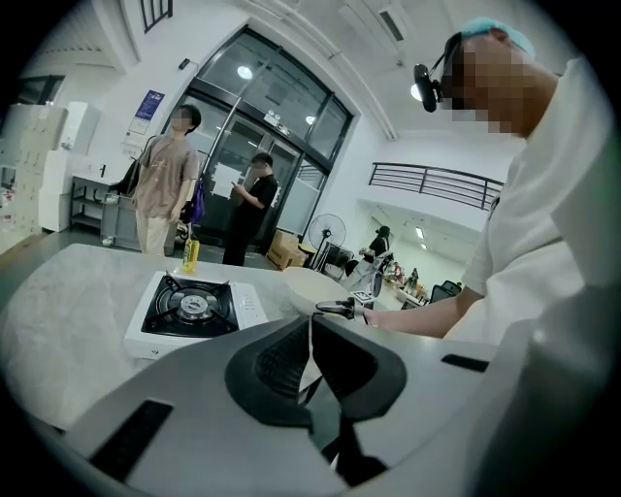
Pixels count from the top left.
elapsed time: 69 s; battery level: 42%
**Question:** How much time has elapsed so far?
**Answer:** 69 s

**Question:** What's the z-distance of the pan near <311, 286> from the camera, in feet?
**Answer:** 2.3 feet.

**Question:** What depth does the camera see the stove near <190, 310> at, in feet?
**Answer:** 0.9 feet.

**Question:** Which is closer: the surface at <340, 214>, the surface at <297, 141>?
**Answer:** The surface at <297, 141>.

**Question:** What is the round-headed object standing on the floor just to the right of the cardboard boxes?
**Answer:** A standing fan

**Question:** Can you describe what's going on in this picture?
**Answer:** A person in a white top with a head-mounted device leans over a table, with a portable stove and a pale round pan or bowl nearby. Two other people stand near large glass doors in the background, one of them looking down at something in their hands. The room is bright and white-walled, with a railing along an upper level and a standing fan by some boxes.

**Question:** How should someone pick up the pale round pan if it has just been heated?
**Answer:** By its handle, keeping it level

